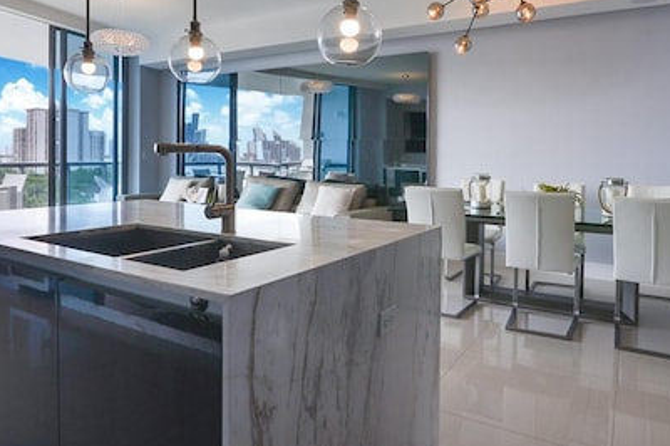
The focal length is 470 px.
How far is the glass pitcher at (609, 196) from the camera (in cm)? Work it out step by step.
Edges: (609, 177), (609, 218)
Actual size: about 32.1 cm
Size in the image = 218 - 177 = 41 px
Distance from the camera = focal length * actual size / size in the image = 470 * 32.1 / 41 = 368.0 cm
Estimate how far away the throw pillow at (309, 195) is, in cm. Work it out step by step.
Edges: (314, 181), (303, 214)
Actual size: about 40.7 cm
Size in the image = sqrt((314 - 303)^2 + (214 - 181)^2) = 35 px
Distance from the camera = focal length * actual size / size in the image = 470 * 40.7 / 35 = 546.5 cm
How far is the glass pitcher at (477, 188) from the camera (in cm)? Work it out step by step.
Edges: (479, 173), (479, 208)
Actual size: about 31.4 cm
Size in the image = 208 - 173 = 35 px
Distance from the camera = focal length * actual size / size in the image = 470 * 31.4 / 35 = 421.7 cm
